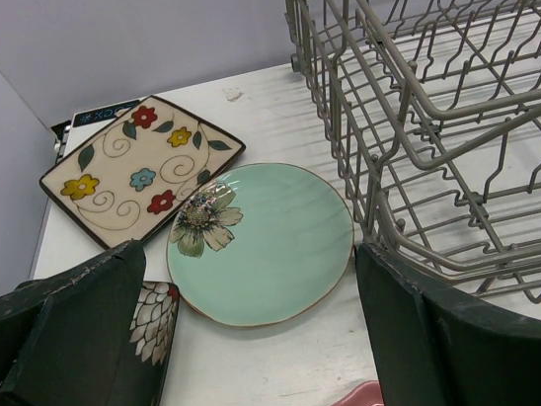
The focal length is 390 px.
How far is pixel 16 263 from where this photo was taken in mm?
482

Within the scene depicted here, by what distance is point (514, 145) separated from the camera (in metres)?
0.445

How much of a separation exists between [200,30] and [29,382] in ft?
1.856

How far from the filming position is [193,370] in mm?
353

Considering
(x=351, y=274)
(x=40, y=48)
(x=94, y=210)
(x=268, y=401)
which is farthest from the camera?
(x=40, y=48)

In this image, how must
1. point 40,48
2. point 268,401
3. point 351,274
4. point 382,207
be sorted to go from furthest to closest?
point 40,48
point 351,274
point 268,401
point 382,207

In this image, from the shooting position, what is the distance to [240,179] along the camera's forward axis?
1.551ft

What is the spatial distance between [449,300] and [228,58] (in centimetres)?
58.2

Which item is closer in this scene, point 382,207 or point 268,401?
point 382,207

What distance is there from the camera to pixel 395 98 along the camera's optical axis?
50.3 cm

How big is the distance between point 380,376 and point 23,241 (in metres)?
0.532

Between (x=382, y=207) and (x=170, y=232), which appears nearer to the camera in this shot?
(x=382, y=207)

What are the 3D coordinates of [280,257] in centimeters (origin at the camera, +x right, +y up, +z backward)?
(1.1, -5.7, -40.5)

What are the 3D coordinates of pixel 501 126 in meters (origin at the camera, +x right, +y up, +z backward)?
(0.112, 0.037, -0.190)

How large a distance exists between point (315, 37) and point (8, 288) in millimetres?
454

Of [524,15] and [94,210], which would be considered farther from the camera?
[524,15]

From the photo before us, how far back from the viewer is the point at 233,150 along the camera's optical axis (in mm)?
504

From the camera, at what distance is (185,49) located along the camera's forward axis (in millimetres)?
581

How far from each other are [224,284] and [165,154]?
0.221 m

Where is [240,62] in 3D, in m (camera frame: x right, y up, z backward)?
(-0.048, 0.221, -0.612)

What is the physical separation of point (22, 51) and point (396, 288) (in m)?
0.630

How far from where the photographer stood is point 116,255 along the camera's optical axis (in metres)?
0.126

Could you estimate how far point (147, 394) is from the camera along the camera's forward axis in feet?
1.067
